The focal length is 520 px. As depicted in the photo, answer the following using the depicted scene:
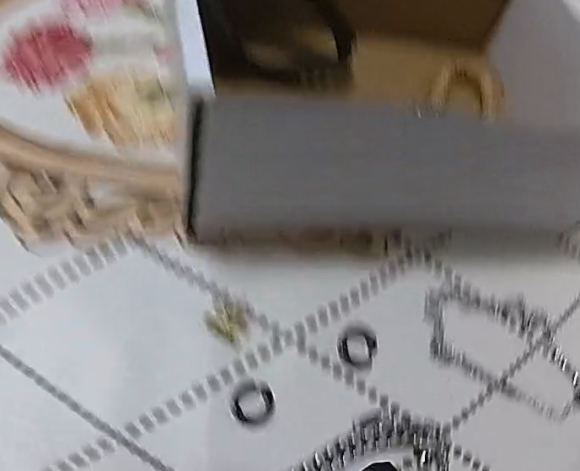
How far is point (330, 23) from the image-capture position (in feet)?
0.690

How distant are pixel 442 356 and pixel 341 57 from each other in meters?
0.130

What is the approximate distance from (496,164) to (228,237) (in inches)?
3.75

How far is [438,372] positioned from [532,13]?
182 millimetres

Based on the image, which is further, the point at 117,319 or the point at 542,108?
the point at 542,108

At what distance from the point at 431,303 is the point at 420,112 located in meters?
0.080

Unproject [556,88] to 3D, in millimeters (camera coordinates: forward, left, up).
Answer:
(218, -131, 73)

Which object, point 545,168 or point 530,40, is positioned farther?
point 530,40

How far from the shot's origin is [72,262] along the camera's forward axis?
162mm

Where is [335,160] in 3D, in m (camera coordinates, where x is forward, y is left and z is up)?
(0.148, -0.013, 0.021)

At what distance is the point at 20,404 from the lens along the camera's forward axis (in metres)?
0.136

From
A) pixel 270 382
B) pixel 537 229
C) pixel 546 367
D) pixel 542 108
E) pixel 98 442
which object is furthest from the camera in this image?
pixel 542 108

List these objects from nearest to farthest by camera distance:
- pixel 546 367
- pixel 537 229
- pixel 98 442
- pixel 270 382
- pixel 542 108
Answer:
1. pixel 98 442
2. pixel 270 382
3. pixel 546 367
4. pixel 537 229
5. pixel 542 108

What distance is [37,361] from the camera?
0.144 meters

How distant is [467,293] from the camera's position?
7.58 inches

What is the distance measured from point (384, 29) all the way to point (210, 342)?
0.182 m

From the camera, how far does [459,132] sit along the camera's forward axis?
14.2 cm

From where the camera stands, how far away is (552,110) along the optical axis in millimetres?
223

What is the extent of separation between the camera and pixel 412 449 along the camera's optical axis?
0.159m

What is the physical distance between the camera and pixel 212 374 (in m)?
0.156

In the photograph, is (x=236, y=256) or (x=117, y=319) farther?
(x=236, y=256)

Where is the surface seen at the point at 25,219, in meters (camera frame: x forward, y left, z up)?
(0.166, 0.092, 0.008)

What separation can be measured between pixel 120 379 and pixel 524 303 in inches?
6.29
